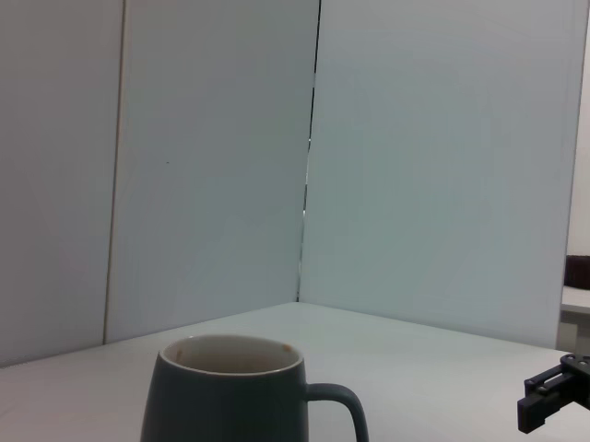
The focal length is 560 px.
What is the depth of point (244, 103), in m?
0.795
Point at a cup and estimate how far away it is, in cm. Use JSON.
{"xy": [231, 389], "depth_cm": 25.9}
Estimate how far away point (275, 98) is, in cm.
85.9
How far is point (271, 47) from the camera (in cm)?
83.7
